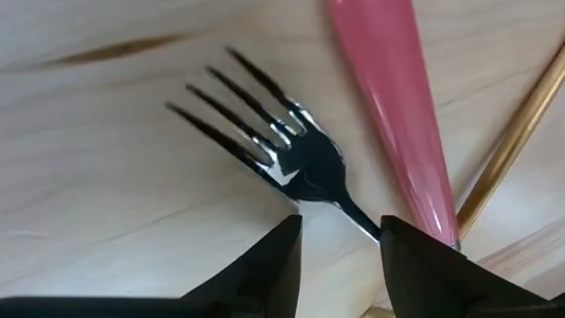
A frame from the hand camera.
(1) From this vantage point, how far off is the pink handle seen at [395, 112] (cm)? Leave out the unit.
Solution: 9.0
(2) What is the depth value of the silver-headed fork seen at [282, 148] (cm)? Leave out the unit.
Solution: 9.0
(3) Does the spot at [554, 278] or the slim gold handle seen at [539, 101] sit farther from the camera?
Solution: spot at [554, 278]
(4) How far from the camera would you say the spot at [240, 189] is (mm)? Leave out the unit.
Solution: 95
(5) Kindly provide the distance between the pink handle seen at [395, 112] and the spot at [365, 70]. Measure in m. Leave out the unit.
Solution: 0.015
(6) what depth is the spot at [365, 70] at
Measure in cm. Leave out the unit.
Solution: 8.3
